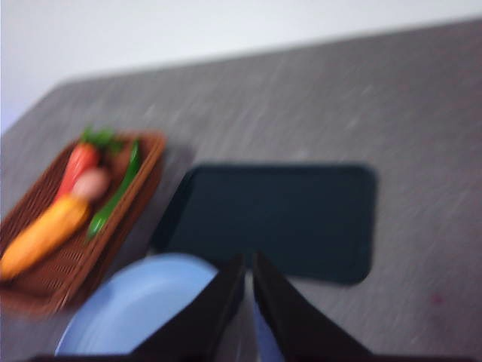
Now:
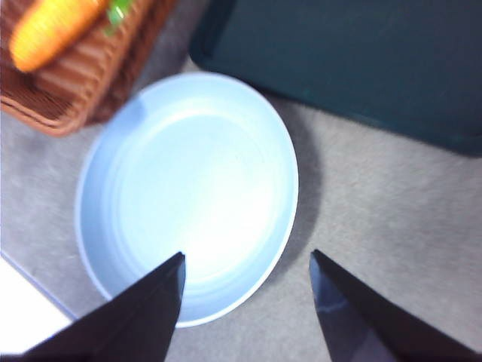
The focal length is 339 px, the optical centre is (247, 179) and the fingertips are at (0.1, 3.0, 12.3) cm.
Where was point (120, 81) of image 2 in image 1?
[94, 271]
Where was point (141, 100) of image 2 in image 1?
[110, 284]
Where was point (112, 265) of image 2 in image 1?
out of view
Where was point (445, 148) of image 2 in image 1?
[330, 284]
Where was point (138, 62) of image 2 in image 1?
[108, 257]
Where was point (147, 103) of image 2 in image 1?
[115, 285]
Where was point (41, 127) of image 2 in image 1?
[21, 316]
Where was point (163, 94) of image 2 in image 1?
[129, 277]
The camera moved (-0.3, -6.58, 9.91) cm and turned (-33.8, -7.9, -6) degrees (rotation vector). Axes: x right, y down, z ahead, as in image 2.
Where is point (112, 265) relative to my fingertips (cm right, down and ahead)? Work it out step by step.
Same point in image 1: out of view, so can't triangulate
Estimated depth ≈ 29.6 cm
Right of the camera = (x - centre x) * depth / focal length = (112 - 247) * 29.6 / 339 = -11.8 cm
Down from the camera = (y - centre y) * depth / focal length = (265 - 179) * 29.6 / 339 = 7.5 cm
From the fingertips = (right, down, depth) - fingertips = (-11.8, 7.5, 29.6) - (0.1, 3.0, 12.3) = (-11.9, 4.5, 17.3) cm
Between the fingers? no
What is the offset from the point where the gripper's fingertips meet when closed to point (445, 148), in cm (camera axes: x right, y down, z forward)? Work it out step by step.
Same point in image 1: (330, 284)
Lens distortion: small
With the camera's turn undone = (330, 284) rotated by (33.8, 7.9, 6) degrees = (380, 89)
Shift in x = 380 - 445 = -65 px
Pixels from centre = 380 - 247 = 133 px
Depth = (focal length * move right - pixels from centre * move ahead) / shift = (339 * (-0.3) - 133 * 9.91) / (-65) = (-101.7 - 1318.03) / (-65) = -1419.73 / (-65) = 21.8 cm
Right of the camera = (x - centre x) * depth / focal length = (445 - 247) * 21.8 / 339 = 12.7 cm
Down from the camera = (y - centre y) * depth / focal length = (148 - 179) * 21.8 / 339 = -2.0 cm
From the fingertips = (right, down, depth) - fingertips = (12.7, -2.0, 21.8) - (0.1, 3.0, 12.3) = (12.6, -5.0, 9.5) cm
Between the fingers? no
